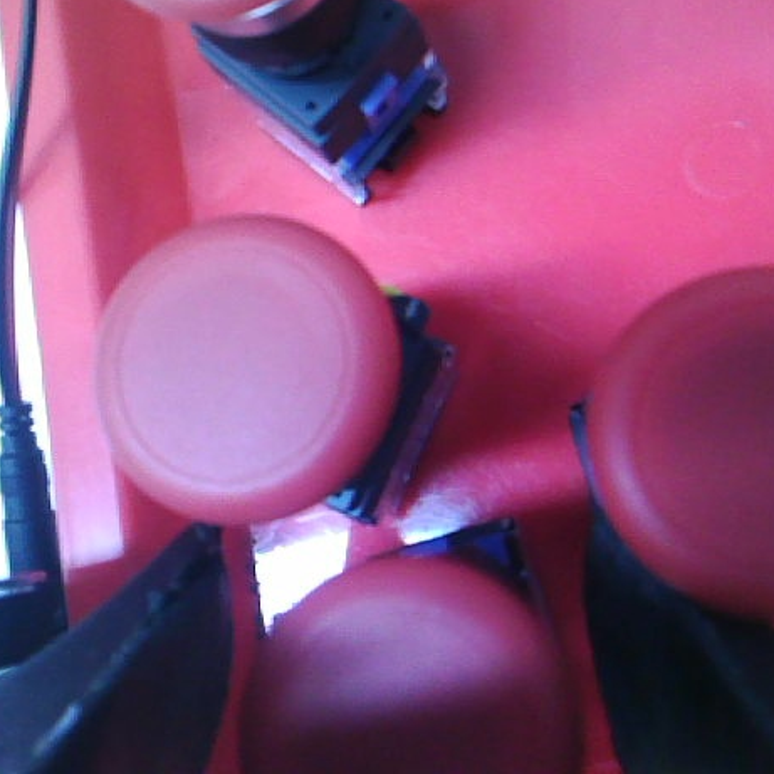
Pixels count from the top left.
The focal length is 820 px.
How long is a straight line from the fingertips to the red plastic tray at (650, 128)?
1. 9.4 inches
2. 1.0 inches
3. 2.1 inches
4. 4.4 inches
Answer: 4.
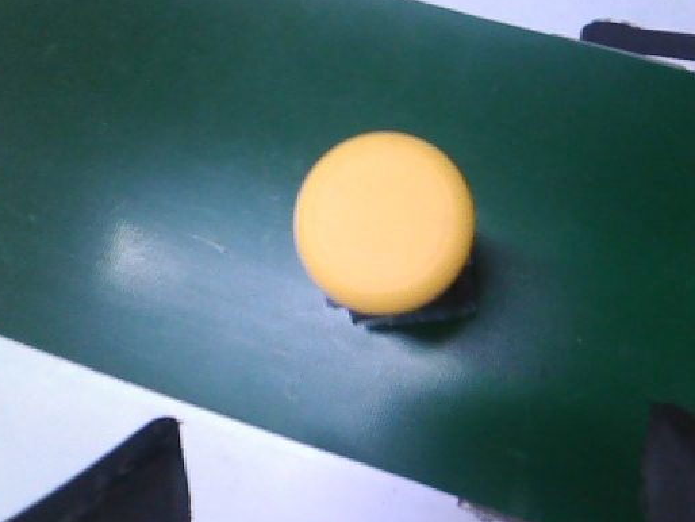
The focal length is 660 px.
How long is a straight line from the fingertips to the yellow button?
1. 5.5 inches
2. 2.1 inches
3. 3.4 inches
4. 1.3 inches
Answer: 2.
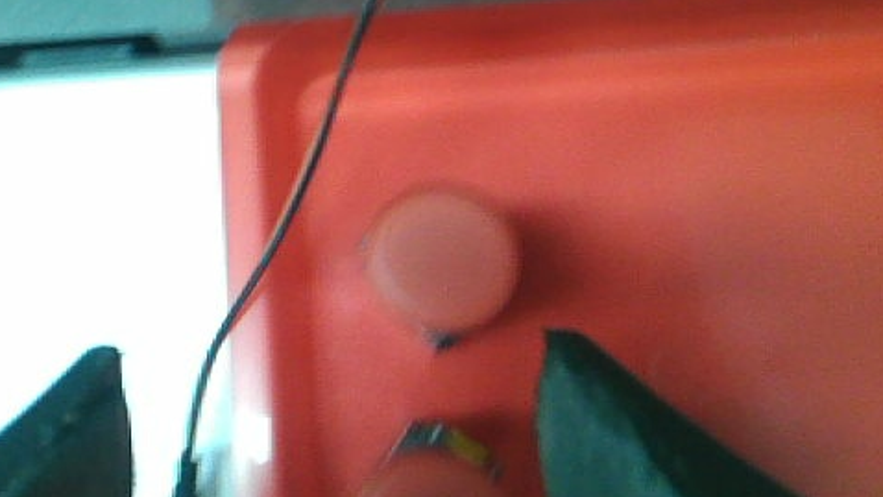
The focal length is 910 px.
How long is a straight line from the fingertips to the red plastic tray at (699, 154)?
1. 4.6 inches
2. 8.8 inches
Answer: 2.
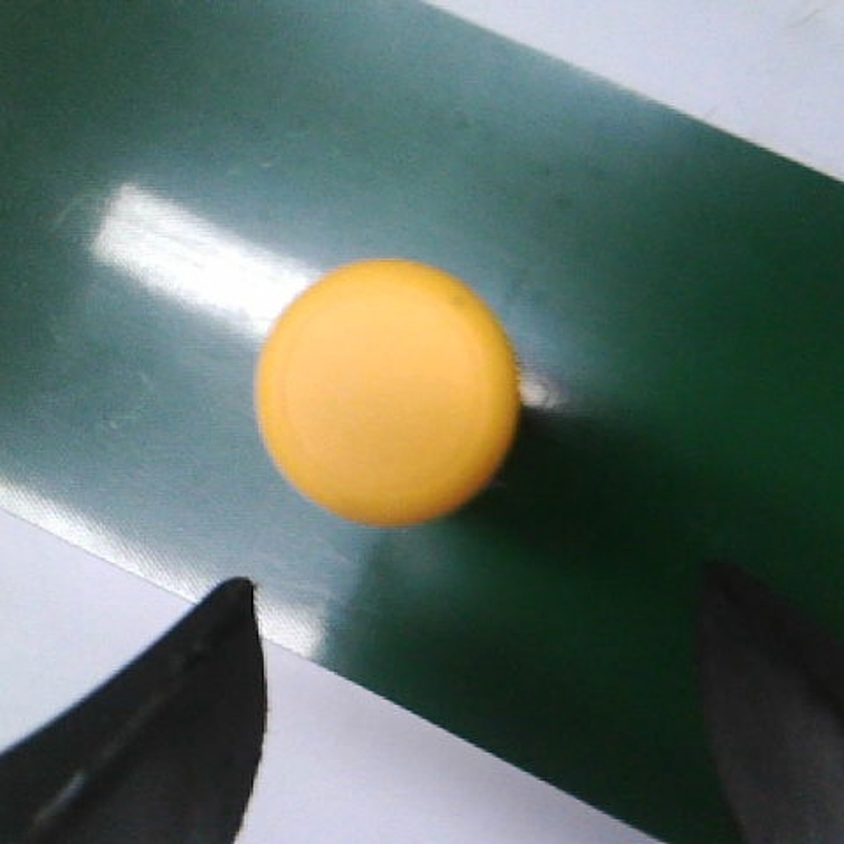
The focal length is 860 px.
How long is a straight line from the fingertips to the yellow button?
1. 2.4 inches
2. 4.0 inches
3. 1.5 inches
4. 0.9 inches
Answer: 3.
